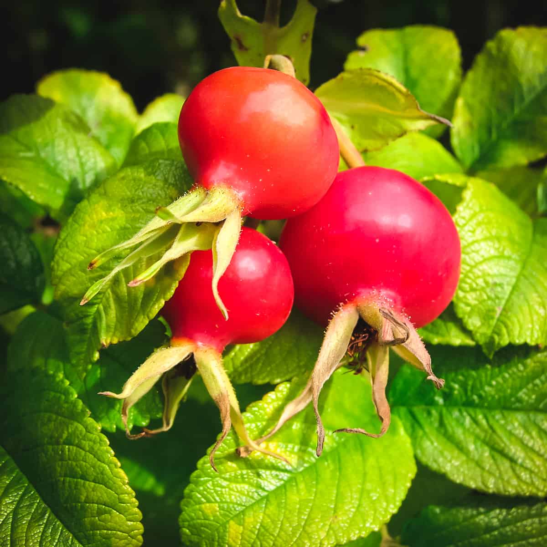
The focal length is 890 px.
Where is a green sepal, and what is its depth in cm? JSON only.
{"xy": [224, 402], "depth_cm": 12.1}
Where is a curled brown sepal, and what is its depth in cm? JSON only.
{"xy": [322, 370], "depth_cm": 12.1}
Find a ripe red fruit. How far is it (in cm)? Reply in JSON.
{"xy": [372, 276], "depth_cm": 12.7}
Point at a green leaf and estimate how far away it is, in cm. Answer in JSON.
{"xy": [101, 235], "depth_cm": 12.9}
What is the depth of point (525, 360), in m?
0.150
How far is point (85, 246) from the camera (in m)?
0.128
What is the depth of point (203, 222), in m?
0.117
